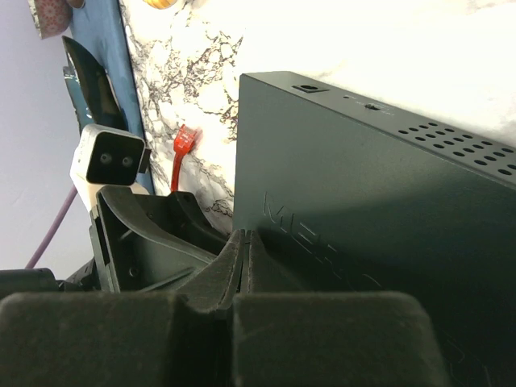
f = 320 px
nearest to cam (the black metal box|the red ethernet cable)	The black metal box.
